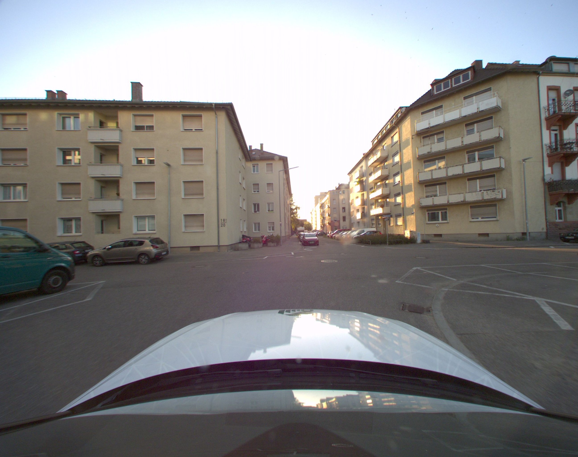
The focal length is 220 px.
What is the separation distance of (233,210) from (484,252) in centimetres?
1885

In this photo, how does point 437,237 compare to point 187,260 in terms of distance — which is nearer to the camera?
point 187,260

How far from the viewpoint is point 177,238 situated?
1762cm

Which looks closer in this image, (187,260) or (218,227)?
(187,260)

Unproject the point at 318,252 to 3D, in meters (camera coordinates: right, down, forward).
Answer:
(2.08, 1.98, 17.34)

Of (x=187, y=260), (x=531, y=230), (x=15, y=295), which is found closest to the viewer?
(x=15, y=295)

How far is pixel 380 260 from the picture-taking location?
10.8 meters

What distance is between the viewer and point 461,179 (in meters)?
22.6

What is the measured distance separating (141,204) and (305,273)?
16441 millimetres

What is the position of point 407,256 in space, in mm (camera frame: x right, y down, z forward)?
(6115, 1552, 11528)

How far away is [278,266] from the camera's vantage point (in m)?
9.72

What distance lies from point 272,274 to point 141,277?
5.04m

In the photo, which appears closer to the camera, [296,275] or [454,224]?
[296,275]

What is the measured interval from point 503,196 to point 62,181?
3748 cm

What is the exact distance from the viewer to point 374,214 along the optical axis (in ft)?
117

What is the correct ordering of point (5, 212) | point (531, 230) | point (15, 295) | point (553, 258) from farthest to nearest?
point (531, 230) → point (5, 212) → point (553, 258) → point (15, 295)

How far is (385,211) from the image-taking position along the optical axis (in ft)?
105

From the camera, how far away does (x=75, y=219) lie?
56.3 ft

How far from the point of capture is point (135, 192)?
58.3 ft

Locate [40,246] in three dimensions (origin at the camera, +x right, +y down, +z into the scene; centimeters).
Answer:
(-704, 54, 604)

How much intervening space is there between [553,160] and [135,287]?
32.6 m

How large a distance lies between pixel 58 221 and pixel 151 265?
10.7m

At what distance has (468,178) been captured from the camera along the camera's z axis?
72.8ft
